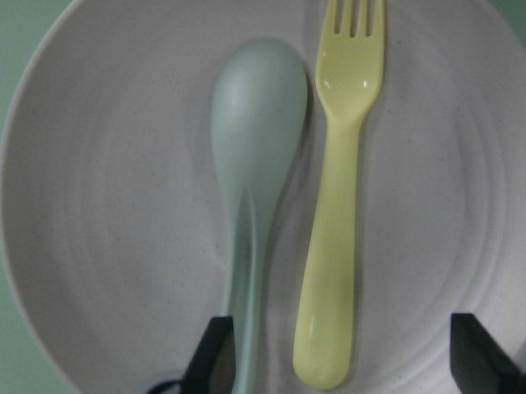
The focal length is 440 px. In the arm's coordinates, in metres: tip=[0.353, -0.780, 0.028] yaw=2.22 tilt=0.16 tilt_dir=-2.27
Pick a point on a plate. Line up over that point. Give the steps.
Plate: at (115, 238)
Spot straight below the gripper: (339, 324)
Error right in the picture ≈ -0.089 m
Error up in the picture ≈ 0.034 m
Picture right, in the arm's axes = (cos(yaw), sin(yaw)) = (cos(2.22), sin(2.22)) = (-0.605, 0.797)
Picture up, in the arm's axes = (-sin(yaw), cos(yaw)) = (-0.797, -0.605)
Move = error right × picture right + error up × picture up = -0.089 × (-0.605, 0.797) + 0.034 × (-0.797, -0.605) = (0.027, -0.092) m
Goal = tip + move = (0.353, -0.780) + (0.027, -0.092) = (0.380, -0.872) m
Length of the move = √(0.027² + (-0.092)²) = 0.096 m
Already lined up (within 0.02 m)? 0.096 ≥ 0.02, so no
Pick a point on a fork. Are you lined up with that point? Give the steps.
Fork: at (350, 50)
Spot straight below the gripper: (339, 324)
Error right in the picture ≈ 0.006 m
Error up in the picture ≈ 0.105 m
Picture right, in the arm's axes = (cos(yaw), sin(yaw)) = (cos(2.22), sin(2.22)) = (-0.605, 0.797)
Picture up, in the arm's axes = (-sin(yaw), cos(yaw)) = (-0.797, -0.605)
Move = error right × picture right + error up × picture up = 0.006 × (-0.605, 0.797) + 0.105 × (-0.797, -0.605) = (-0.087, -0.059) m
Goal = tip + move = (0.353, -0.780) + (-0.087, -0.059) = (0.266, -0.839) m
Length of the move = √((-0.087)² + (-0.059)²) = 0.105 m
Lined up (within 0.02 m)? 0.105 ≥ 0.02, so no
